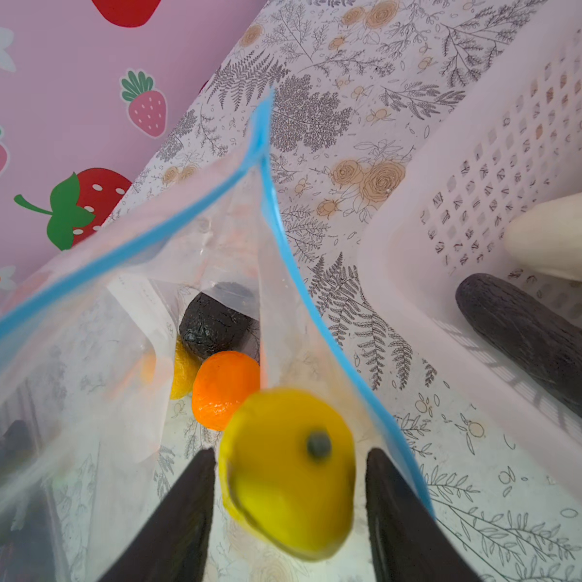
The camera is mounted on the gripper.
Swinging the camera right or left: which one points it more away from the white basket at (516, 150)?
left

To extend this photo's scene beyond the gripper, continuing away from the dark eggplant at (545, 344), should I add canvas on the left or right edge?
left

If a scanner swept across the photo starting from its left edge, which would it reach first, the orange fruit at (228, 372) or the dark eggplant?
the orange fruit

